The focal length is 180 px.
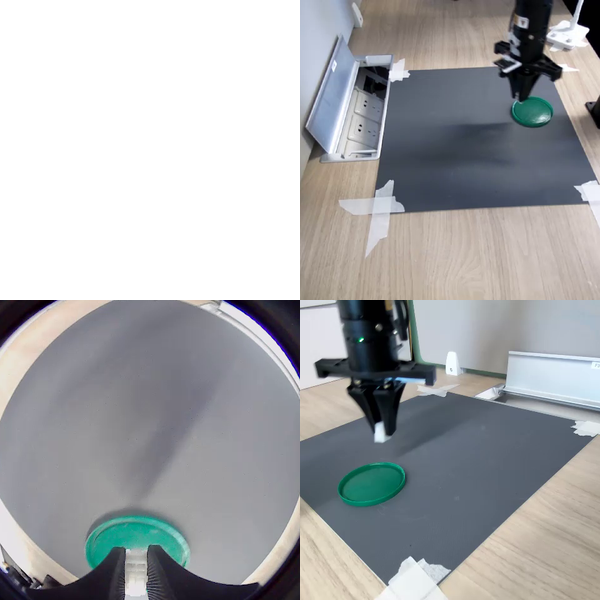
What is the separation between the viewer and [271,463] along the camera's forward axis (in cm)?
12.6

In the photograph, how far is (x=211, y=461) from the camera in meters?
0.127

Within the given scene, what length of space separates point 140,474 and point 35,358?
0.188m

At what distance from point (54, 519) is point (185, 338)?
0.209m

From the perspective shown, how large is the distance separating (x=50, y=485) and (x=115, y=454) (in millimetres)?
63

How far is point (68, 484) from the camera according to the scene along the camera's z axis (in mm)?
126

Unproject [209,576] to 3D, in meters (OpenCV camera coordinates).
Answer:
(0.063, 0.125, 0.120)

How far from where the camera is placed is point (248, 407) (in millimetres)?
130

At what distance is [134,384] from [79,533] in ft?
0.419

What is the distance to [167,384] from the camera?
131 millimetres

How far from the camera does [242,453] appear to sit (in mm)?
127

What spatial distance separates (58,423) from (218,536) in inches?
6.43

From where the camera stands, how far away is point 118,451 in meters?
0.128

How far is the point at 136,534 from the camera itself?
0.121 m

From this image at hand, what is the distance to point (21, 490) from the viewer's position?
0.415 ft

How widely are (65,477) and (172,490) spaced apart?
3.24 inches

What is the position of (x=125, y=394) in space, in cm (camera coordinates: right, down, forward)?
(-1.8, -4.2, 13.0)

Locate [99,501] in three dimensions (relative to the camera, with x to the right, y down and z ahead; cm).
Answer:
(-3.7, 3.8, 12.6)
